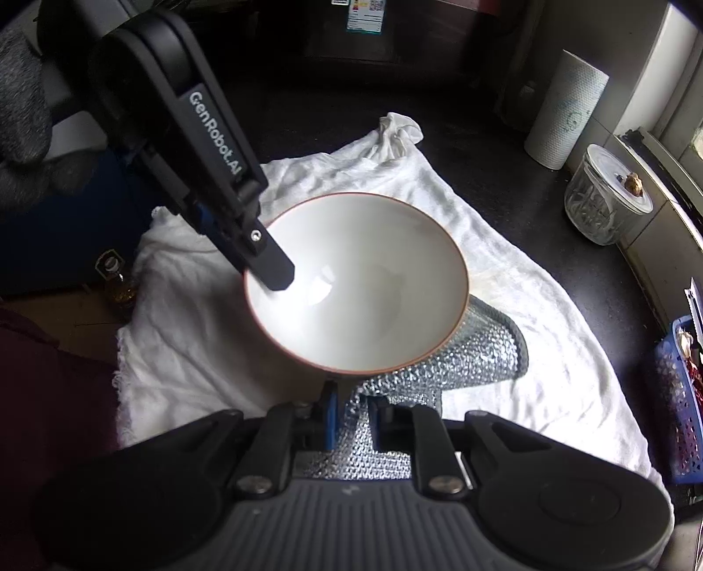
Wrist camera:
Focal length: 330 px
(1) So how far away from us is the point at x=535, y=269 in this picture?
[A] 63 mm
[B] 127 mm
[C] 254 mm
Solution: [C]
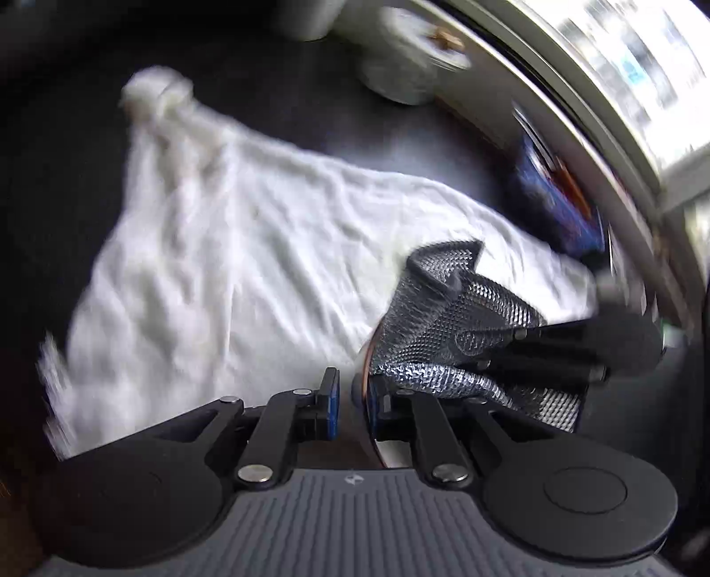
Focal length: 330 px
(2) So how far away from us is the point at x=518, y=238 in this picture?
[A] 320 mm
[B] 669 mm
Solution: [A]
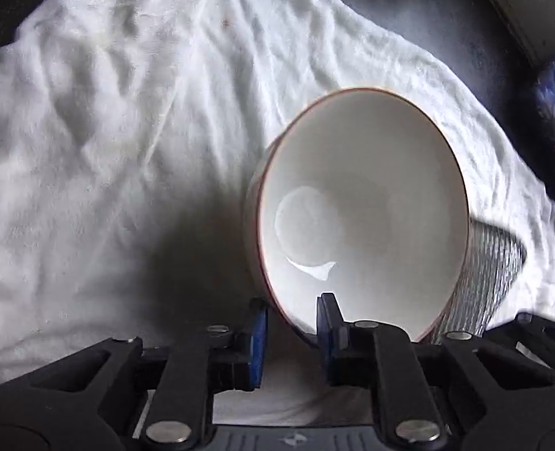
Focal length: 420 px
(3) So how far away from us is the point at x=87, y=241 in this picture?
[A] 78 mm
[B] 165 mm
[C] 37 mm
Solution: [B]
